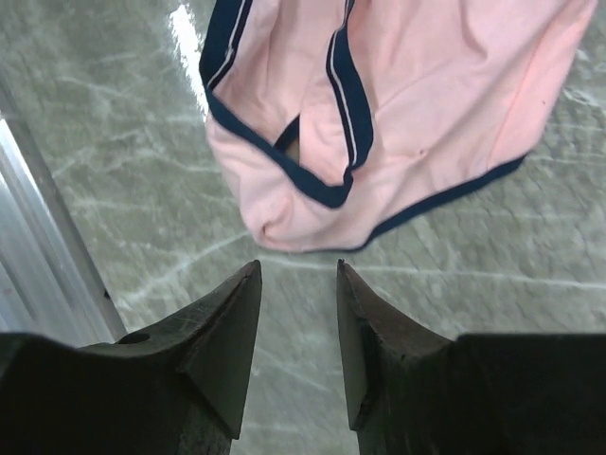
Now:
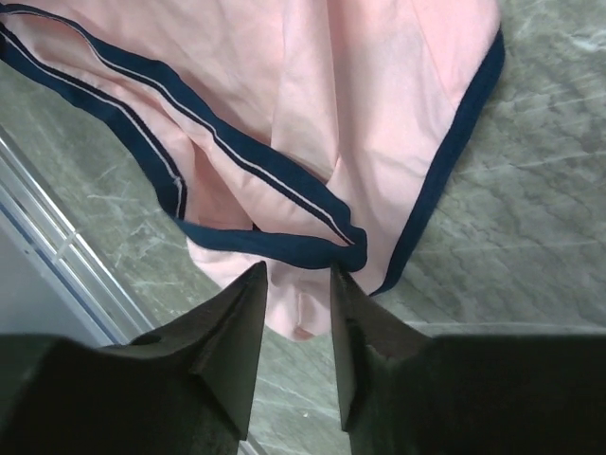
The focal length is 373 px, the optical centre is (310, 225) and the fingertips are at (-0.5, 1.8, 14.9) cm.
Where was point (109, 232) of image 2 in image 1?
[70, 130]
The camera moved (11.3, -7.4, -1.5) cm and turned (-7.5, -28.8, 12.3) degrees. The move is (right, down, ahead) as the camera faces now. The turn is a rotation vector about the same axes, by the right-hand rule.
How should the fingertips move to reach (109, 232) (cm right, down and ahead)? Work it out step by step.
Same point in image 1: (70, 130)
Lens distortion: small
Without the rotation = (70, 130) rotated by (7.5, 28.8, -12.3) degrees = (263, 125)
Parallax in x = 263 − 109 = 154 px
Pixels from centre = 263 − 310 = -47 px
Depth = (focal length × move right − pixels from centre × move ahead) / parallax = (373 × 11.3 − (-47) × (-1.5)) / 154 = (4214.9 − 70.5) / 154 = 4144.4 / 154 = 26.9 cm
Right of the camera = (x − centre x) × depth / focal length = (109 − 310) × 26.9 / 373 = -14.5 cm
Down from the camera = (y − centre y) × depth / focal length = (232 − 225) × 26.9 / 373 = 0.5 cm
Offset = (right, down, depth) − fingertips = (-14.5, 0.5, 26.9) − (-0.5, 1.8, 14.9) = (-14.0, -1.3, 12.0) cm
Between the fingers? no
